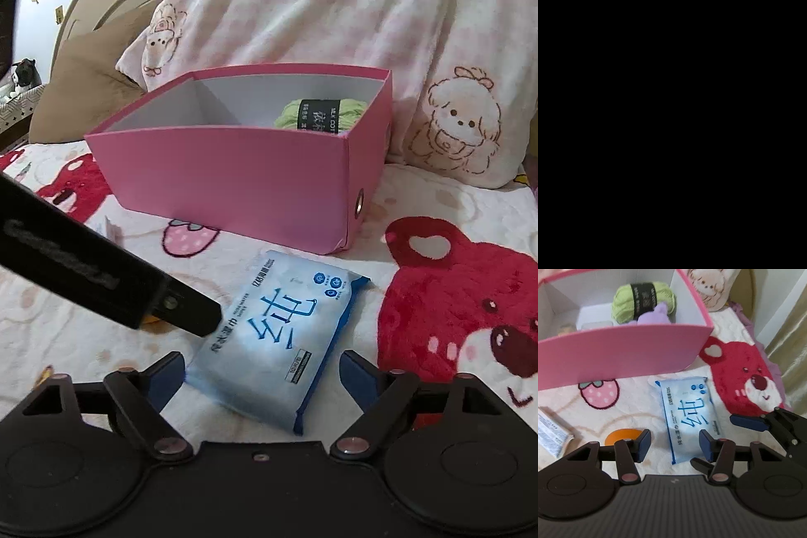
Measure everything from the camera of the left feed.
What's the z-distance of the pack at [278, 332] from the camera? No need to be exact.
around 19 cm
Depth of the brown pillow at [83, 79] from the viewer? No need to be exact.
around 51 cm
If you stretched a string from the brown pillow at [83, 79] straight to the pink patterned pillow at [451, 83], how long would it be? No need to be exact.
around 71 cm
